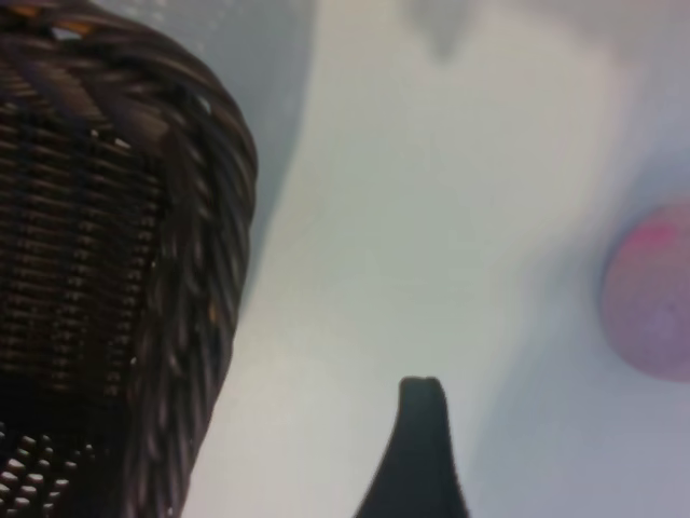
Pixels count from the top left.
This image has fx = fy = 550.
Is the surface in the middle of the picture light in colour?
Yes, the surface is light in colour.
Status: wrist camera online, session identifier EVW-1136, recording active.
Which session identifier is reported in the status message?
The reported session identifier is EVW-1136.
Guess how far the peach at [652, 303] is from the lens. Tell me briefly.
Around 0.281 metres.
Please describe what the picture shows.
The picture shows a dark woven basket on the left and a rounded pinkish object at the right edge on a pale surface, with a dark gripper finger at the bottom.
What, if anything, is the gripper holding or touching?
Nothing visible
